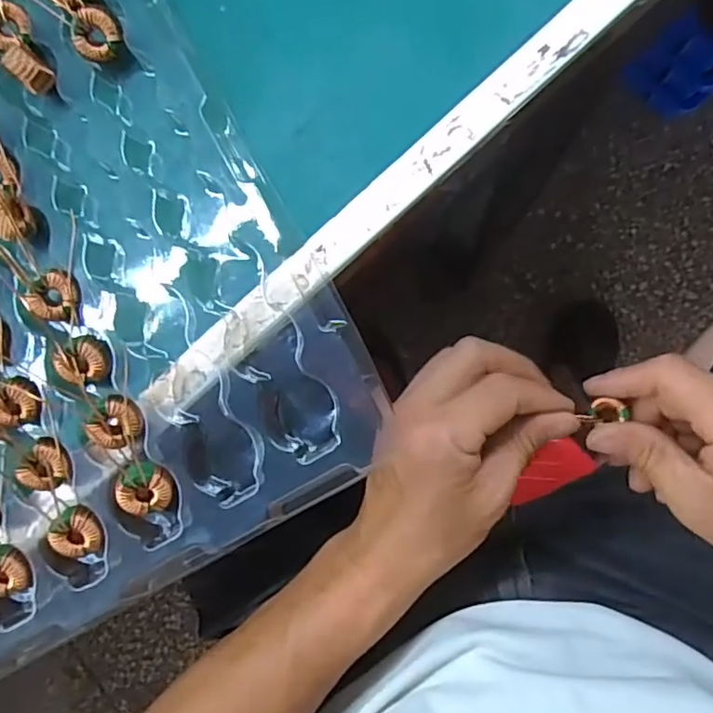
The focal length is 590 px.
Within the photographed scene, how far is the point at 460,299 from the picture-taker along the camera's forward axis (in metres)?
0.939

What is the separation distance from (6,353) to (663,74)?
3.026ft

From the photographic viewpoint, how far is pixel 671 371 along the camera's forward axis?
0.885 ft

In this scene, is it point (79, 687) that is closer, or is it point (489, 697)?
point (489, 697)

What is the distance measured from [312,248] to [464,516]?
142mm

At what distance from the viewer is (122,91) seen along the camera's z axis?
0.271m

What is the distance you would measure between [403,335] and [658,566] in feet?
2.011

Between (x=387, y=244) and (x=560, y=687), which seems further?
(x=387, y=244)

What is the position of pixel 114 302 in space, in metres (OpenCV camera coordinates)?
(-0.106, -0.023, 0.255)

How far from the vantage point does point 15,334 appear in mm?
257

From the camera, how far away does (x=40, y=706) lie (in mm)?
1012

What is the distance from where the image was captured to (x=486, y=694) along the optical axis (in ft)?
0.908

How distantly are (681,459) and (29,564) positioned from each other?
299 millimetres

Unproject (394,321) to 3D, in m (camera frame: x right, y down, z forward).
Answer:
(0.060, -0.055, 0.930)

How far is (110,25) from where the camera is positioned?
25.7 cm

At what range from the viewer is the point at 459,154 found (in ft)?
0.808

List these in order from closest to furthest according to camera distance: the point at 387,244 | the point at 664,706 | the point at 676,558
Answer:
the point at 664,706, the point at 676,558, the point at 387,244

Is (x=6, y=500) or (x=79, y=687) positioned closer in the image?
(x=6, y=500)

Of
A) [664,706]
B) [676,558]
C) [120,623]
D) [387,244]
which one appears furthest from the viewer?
[120,623]

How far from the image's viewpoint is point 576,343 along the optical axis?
3.042 feet

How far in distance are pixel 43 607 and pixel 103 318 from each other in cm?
12.5

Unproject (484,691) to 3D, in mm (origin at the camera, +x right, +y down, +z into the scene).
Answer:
(60, 158, 279)

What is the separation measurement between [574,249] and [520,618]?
0.736m
